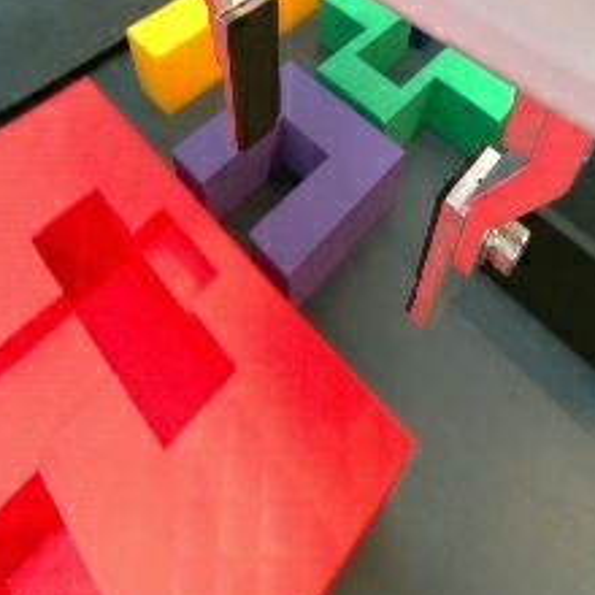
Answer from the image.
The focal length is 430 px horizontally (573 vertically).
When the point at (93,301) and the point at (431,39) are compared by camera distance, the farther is the point at (431,39).
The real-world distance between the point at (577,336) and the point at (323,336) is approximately 13.6 centimeters.
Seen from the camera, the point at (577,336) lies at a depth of 22.2 centimeters.
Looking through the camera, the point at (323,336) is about 23.2 centimeters away.
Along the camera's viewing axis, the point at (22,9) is 30.2 centimeters out.
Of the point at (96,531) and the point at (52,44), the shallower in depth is the point at (96,531).
